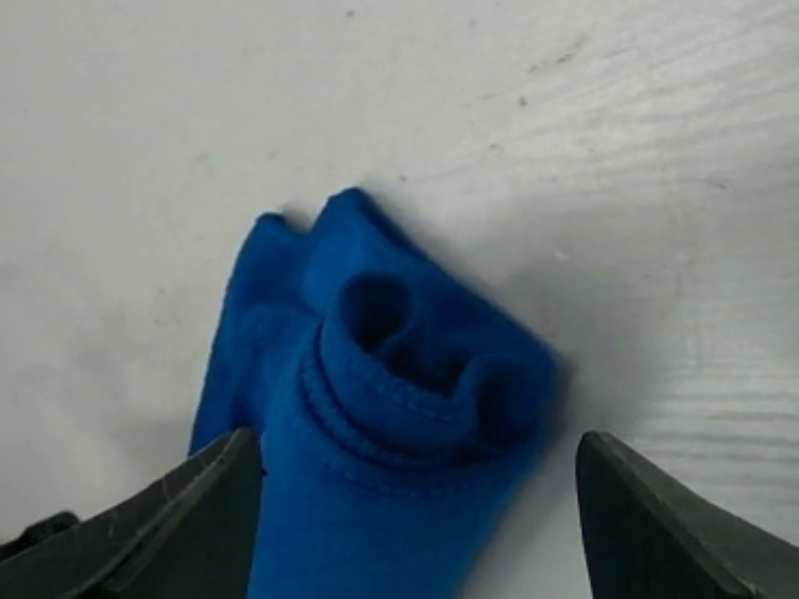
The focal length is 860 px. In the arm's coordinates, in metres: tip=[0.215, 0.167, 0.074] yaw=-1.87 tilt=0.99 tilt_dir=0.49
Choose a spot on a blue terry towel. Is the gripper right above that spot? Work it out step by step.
Blue terry towel: at (391, 391)
Spot straight below the gripper: (630, 382)
Offset right in the picture ≈ -0.015 m
Offset up in the picture ≈ 0.006 m
Picture right, in the arm's axes = (cos(yaw), sin(yaw)) = (cos(-1.87), sin(-1.87)) = (-0.295, -0.956)
Picture up, in the arm's axes = (-sin(yaw), cos(yaw)) = (0.956, -0.295)
Move = offset right × picture right + offset up × picture up = -0.015 × (-0.295, -0.956) + 0.006 × (0.956, -0.295) = (0.010, 0.013) m
Goal = tip + move = (0.215, 0.167) + (0.010, 0.013) = (0.225, 0.180) m
Distance to move = √(0.010² + 0.013²) = 0.016 m
Lined up (within 0.02 m)? 0.016 < 0.02, so yes
